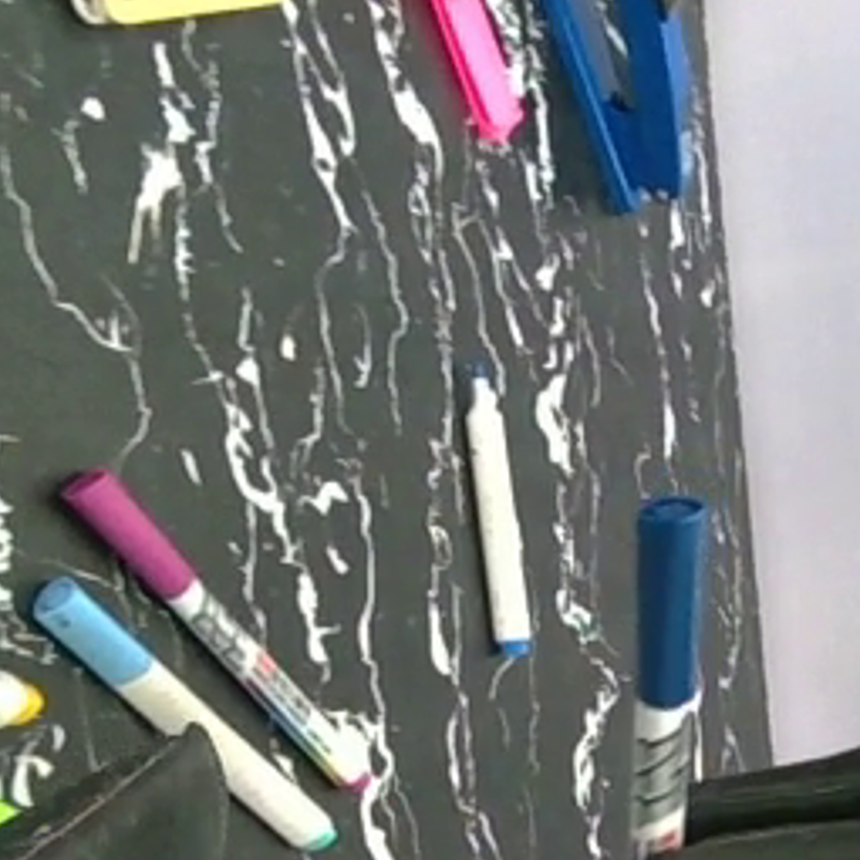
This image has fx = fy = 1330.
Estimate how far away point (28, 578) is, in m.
0.314
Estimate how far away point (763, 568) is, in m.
0.820
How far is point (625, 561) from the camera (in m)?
0.619
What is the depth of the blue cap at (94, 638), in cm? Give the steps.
Physical size ≈ 3.3 cm
Opposite edges: (41, 588), (137, 678)
Size in the image = √((137 - 41)² + (678 - 588)²) = 132 px
Depth = focal length × physical size / size in the image = 1330 × 3.3 / 132 = 33.2 cm
